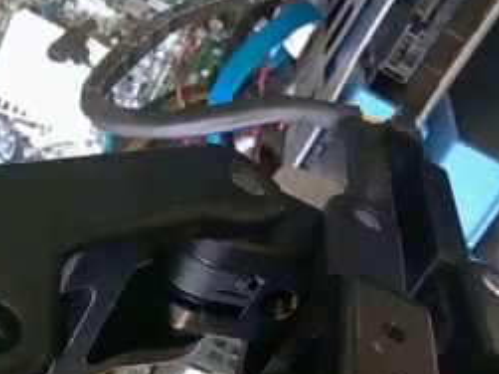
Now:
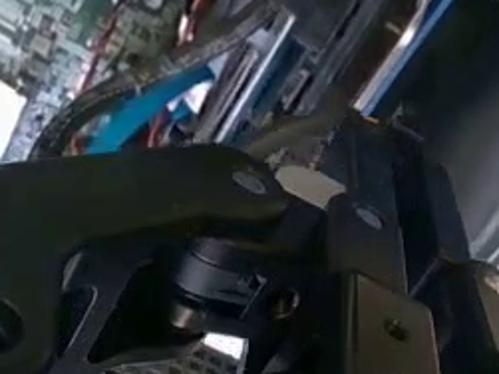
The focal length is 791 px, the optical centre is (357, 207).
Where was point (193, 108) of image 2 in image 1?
[293, 54]
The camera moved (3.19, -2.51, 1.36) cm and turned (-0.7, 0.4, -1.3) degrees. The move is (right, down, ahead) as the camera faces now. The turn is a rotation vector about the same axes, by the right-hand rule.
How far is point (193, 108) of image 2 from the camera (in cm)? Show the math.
Same point in image 1: (293, 54)
Lens distortion: small
With the camera's turn undone = (293, 54) rotated by (0.7, -0.4, 1.3) degrees = (291, 42)
Disparity in x = 291 − 193 = 98 px
Pixels from centre = 291 − 357 = -66 px
Depth = (focal length × move right − pixels from centre × move ahead) / disparity = (791 × 3.19 − (-66) × 1.36) / 98 = (2523.29 − (-89.76)) / 98 = 2613.05 / 98 = 26.7 cm
